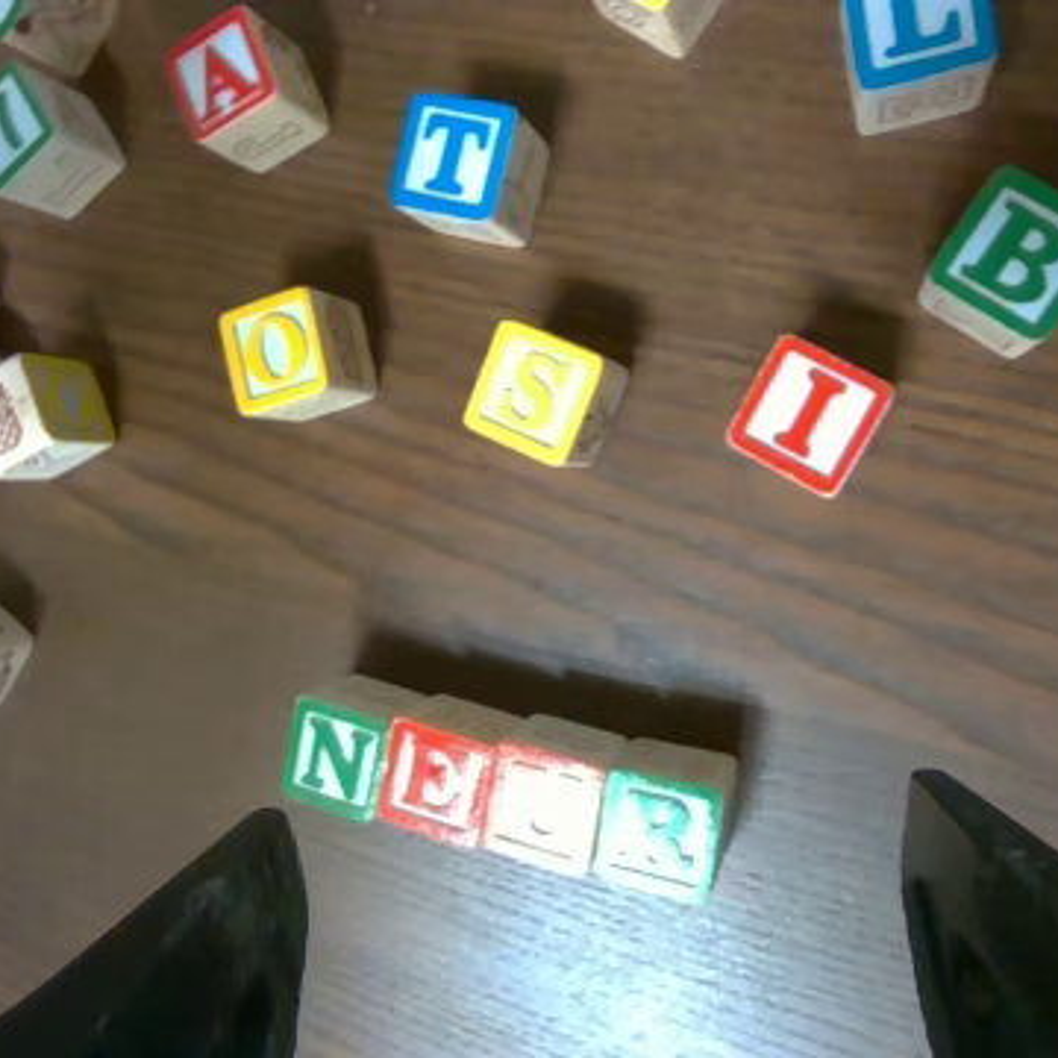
- After rotating the frame by 180°, which direction from the block at column 812, row 409, left or right, would you look to find the yellow cube at column 545, row 398?
= right
- Is the x-value of the block at column 812, row 409 larger than that of the yellow cube at column 545, row 398 in the image?
= yes
